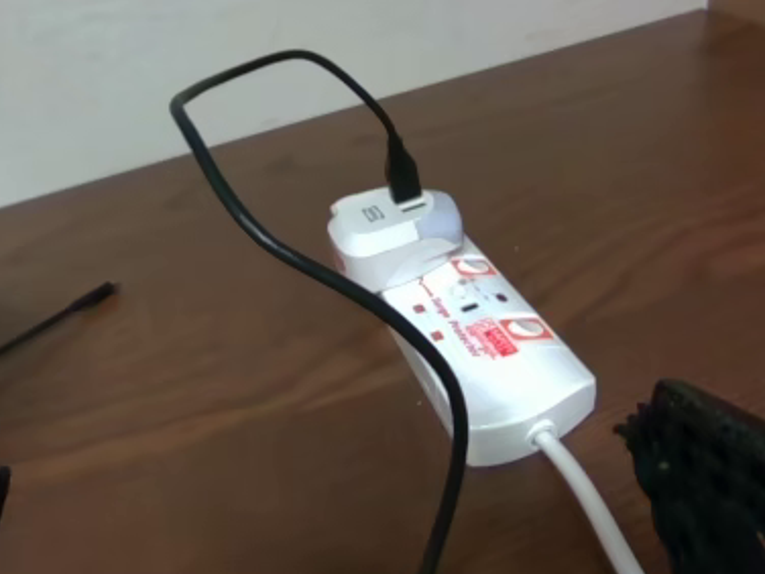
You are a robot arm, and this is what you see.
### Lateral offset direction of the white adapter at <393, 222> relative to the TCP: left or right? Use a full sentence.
Relative to the gripper, the white adapter at <393, 222> is on the right.

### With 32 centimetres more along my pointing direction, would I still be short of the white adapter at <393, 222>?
No

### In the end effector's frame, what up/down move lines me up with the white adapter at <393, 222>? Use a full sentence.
The up/down move of the end effector in its own frame that lines it up with the white adapter at <393, 222> is 7.3 centimetres down.

